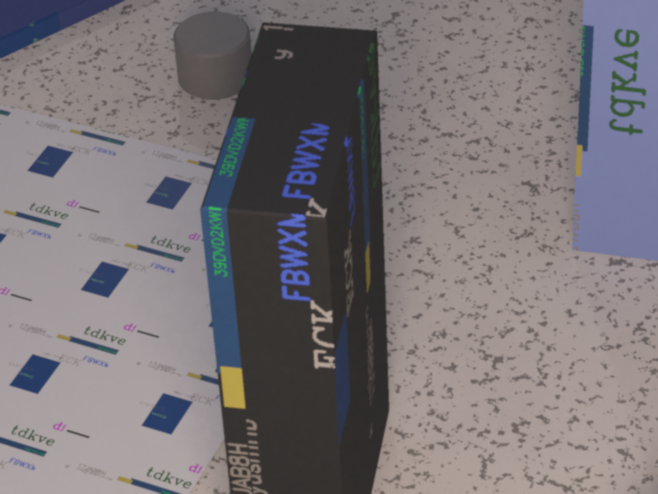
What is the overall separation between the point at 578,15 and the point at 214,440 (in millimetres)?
300

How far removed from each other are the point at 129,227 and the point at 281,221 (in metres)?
0.271

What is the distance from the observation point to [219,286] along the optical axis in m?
0.654

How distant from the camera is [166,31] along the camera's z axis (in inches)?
39.15

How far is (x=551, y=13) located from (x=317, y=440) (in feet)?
1.180

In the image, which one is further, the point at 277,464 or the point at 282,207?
the point at 277,464

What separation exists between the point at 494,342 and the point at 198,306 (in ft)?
0.385

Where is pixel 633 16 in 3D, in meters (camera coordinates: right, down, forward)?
(0.110, -0.083, 0.791)

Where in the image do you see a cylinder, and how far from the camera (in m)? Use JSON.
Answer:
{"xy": [212, 54], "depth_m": 0.939}

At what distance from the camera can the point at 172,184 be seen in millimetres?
914

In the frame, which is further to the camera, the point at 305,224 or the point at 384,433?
the point at 384,433

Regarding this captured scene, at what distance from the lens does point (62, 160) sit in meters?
0.928

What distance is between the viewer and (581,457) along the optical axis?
2.598 ft

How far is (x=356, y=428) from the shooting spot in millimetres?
728

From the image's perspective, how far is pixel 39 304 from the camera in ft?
2.830

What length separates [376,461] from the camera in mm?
787

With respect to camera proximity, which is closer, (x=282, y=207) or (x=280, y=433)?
(x=282, y=207)

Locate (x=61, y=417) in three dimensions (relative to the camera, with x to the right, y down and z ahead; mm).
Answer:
(-100, 64, 816)
